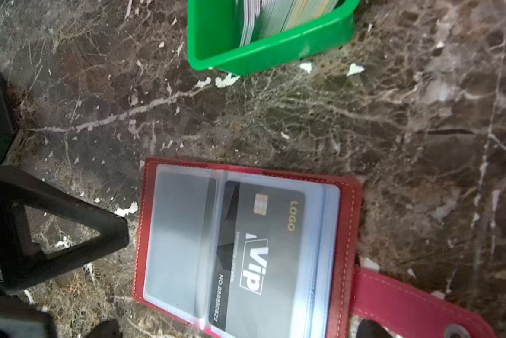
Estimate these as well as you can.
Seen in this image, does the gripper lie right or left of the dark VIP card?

left

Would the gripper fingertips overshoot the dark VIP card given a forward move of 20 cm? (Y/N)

Y

